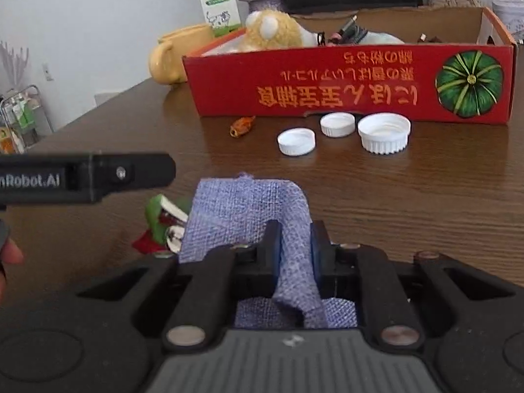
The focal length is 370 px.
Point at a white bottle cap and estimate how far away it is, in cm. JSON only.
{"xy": [298, 141], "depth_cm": 29.8}
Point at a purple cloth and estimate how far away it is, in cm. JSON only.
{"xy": [268, 199], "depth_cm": 15.2}
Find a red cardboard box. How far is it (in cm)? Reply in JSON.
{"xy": [461, 80], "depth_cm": 27.8}
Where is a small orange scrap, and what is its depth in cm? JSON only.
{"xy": [240, 126], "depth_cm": 34.4}
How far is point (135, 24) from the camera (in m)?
1.050
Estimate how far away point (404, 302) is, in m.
0.066
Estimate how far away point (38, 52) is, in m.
1.399
